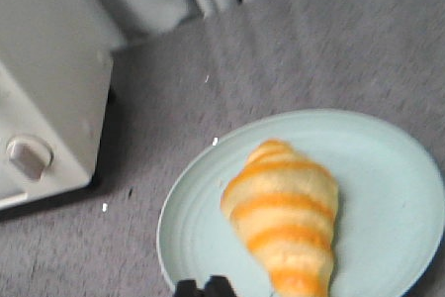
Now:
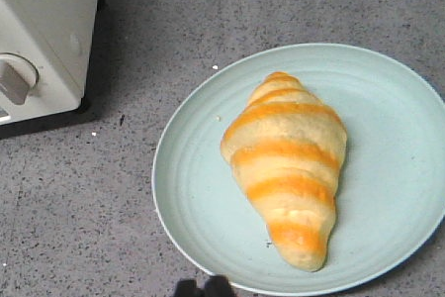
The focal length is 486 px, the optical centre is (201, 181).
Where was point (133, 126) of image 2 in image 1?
[140, 198]
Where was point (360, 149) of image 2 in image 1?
[353, 202]
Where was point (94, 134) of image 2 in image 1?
[104, 207]
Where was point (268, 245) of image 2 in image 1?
[272, 295]
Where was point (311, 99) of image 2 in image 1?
[302, 157]
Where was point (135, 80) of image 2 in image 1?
[143, 158]
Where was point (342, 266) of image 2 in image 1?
out of view
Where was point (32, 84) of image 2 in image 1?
[47, 164]
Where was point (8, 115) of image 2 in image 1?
[25, 193]
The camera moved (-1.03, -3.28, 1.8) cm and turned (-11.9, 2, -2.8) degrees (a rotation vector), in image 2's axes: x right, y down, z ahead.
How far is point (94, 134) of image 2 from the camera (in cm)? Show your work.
In image 1: (104, 207)
Lens distortion: small
With the camera's turn undone = (104, 207) rotated by (11.9, -2, 2.8) degrees = (86, 100)
Disparity in y = 100 - 134 = -34 px
Pixels from centre = 100 - 181 = -81 px
Depth = (focal length × move down - pixels from centre × move ahead) / disparity = (486 × (-3.28) - (-81) × 1.8) / (-34) = (-1594.08 - (-145.8)) / (-34) = -1448.28 / (-34) = 42.6 cm
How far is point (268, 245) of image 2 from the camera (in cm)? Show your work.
In image 1: (272, 295)
Lens distortion: small
With the camera's turn undone = (272, 295) rotated by (11.9, -2, 2.8) degrees = (250, 195)
Disparity in y = 195 - 245 = -50 px
Pixels from centre = 195 - 181 = 14 px
Depth = (focal length × move down - pixels from centre × move ahead) / disparity = (486 × (-3.28) - 14 × 1.8) / (-50) = (-1594.08 - 25.2) / (-50) = -1619.28 / (-50) = 32.4 cm
